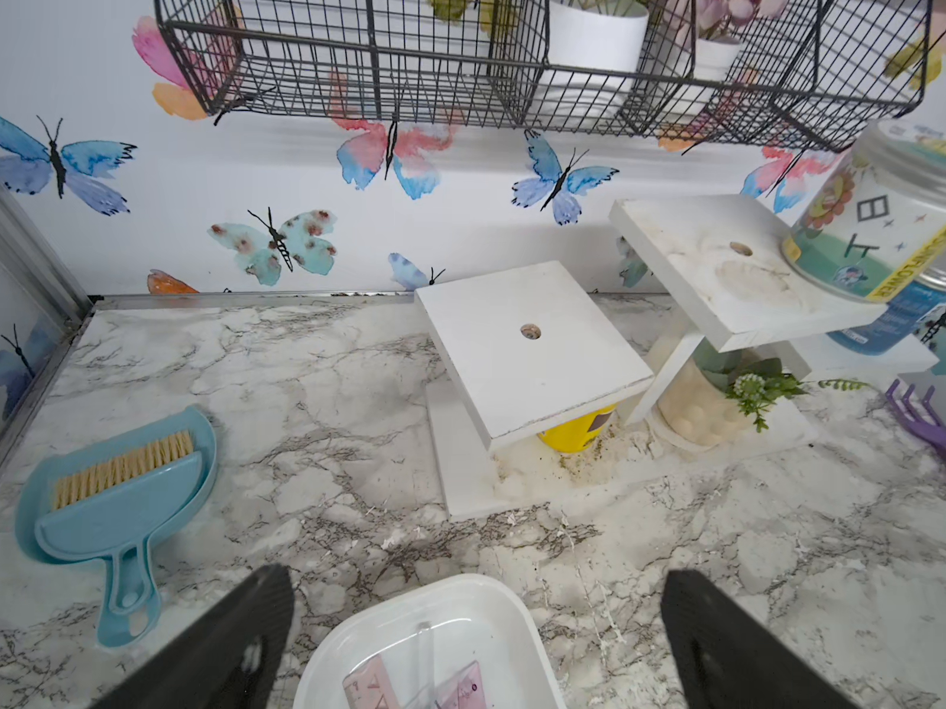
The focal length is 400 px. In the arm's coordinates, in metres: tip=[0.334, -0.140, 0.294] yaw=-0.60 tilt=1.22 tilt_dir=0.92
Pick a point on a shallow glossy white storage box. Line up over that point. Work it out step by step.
Shallow glossy white storage box: at (456, 582)
Spot straight below the gripper: (426, 700)
Gap right in the picture ≈ 0.014 m
Gap up in the picture ≈ 0.061 m
Picture right, in the arm's axes = (cos(yaw), sin(yaw)) = (cos(-0.60), sin(-0.60)) = (0.825, -0.565)
Picture up, in the arm's axes = (-sin(yaw), cos(yaw)) = (0.565, 0.825)
Move = gap right × picture right + gap up × picture up = 0.014 × (0.825, -0.565) + 0.061 × (0.565, 0.825) = (0.046, 0.042) m
Target = tip + move = (0.334, -0.140) + (0.046, 0.042) = (0.380, -0.098) m
Length of the move = √(0.046² + 0.042²) = 0.062 m
Lined up before moving (within 0.02 m)? 0.062 ≥ 0.02, so no
